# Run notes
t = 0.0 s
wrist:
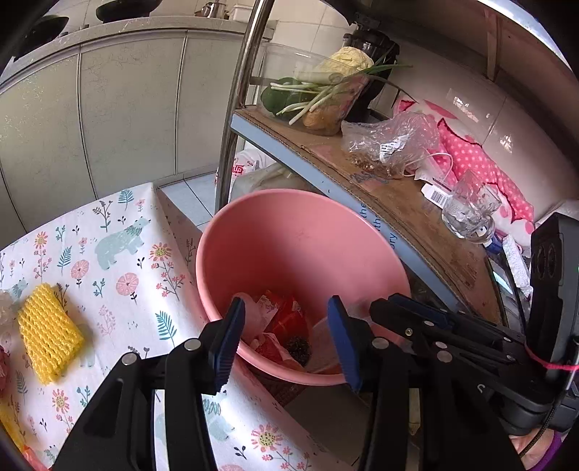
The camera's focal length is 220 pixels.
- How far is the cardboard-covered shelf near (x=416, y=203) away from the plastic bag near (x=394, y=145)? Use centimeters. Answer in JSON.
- {"result_cm": 9.8}
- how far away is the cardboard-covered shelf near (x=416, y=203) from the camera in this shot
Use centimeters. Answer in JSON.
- {"result_cm": 30.2}
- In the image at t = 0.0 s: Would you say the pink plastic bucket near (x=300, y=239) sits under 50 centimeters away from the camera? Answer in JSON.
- {"result": true}
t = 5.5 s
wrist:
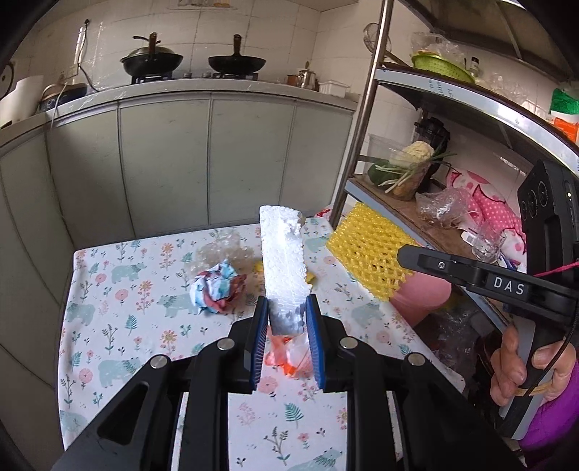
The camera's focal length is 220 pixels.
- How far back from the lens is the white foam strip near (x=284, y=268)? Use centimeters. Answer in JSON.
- {"result_cm": 14.2}
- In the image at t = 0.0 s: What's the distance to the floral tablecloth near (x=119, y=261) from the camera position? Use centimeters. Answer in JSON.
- {"result_cm": 16.0}
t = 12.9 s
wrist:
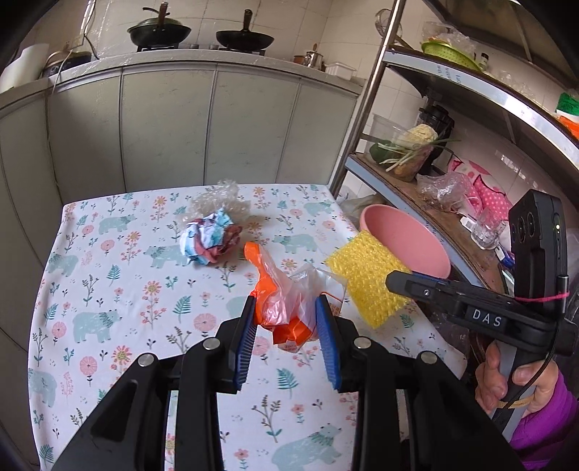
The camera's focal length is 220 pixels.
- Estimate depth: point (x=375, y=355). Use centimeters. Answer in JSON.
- {"result_cm": 7.0}
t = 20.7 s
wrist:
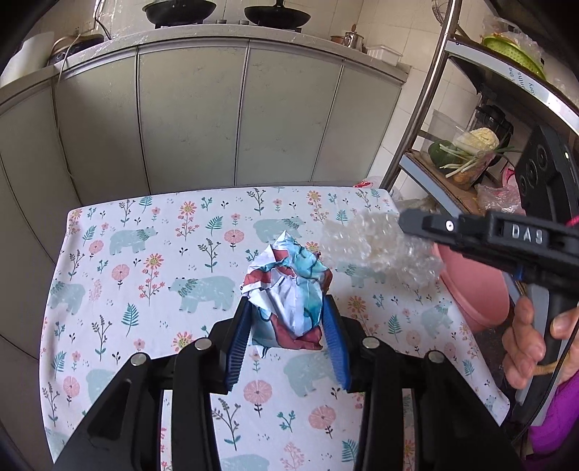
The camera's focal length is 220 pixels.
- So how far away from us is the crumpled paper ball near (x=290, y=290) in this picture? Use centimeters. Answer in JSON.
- {"result_cm": 11.8}
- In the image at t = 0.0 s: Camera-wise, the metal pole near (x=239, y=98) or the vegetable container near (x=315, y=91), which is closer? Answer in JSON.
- {"result": "vegetable container"}
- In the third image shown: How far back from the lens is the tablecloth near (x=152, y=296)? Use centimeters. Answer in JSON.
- {"result_cm": 20.6}
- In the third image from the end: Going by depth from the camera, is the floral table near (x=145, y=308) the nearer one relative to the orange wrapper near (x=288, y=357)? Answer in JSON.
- {"result": false}
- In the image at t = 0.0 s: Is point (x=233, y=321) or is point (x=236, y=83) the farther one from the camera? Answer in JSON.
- {"result": "point (x=236, y=83)"}
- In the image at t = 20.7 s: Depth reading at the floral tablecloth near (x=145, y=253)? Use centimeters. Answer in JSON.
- {"result_cm": 20.6}
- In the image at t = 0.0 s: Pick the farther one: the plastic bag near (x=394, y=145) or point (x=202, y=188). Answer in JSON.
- {"result": "point (x=202, y=188)"}
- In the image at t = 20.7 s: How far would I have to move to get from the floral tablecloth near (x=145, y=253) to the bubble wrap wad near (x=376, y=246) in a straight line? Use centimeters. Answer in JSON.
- {"result_cm": 22.3}
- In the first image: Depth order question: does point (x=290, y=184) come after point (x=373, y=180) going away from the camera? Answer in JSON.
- {"result": true}
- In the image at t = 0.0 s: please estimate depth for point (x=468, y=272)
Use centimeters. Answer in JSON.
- {"result_cm": 23.3}
